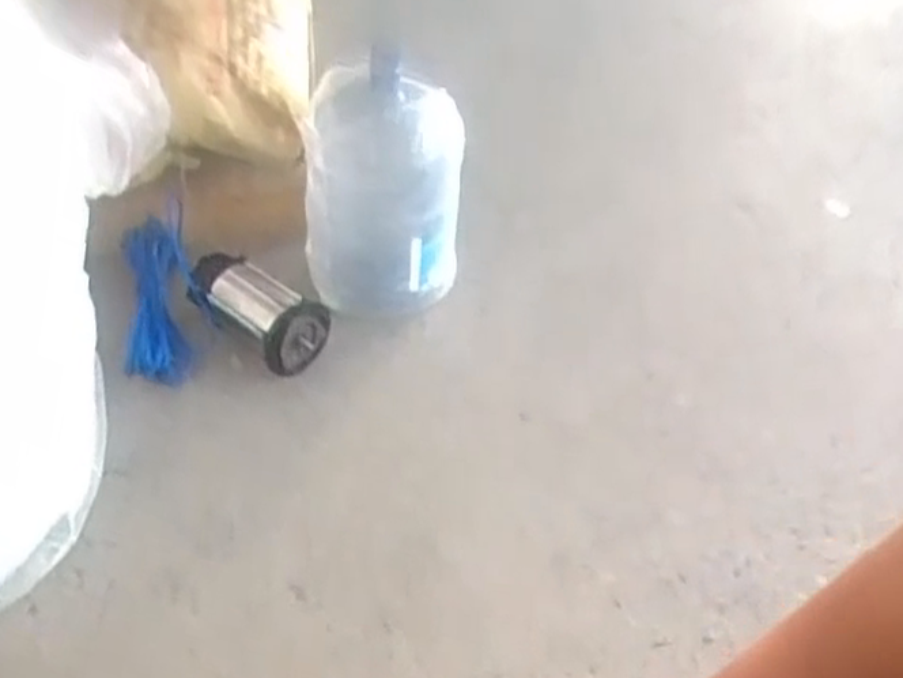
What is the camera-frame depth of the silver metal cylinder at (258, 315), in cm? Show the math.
Edge pixels: (190, 272), (322, 349)
True size across the line of sight: about 27.5 cm
Apparent size = sqrt((322 - 190)^2 + (349 - 272)^2) = 153 px
Focal length: about 1050 px
Depth = focal length * true size / apparent size = 1050 * 27.5 / 153 = 188.7 cm
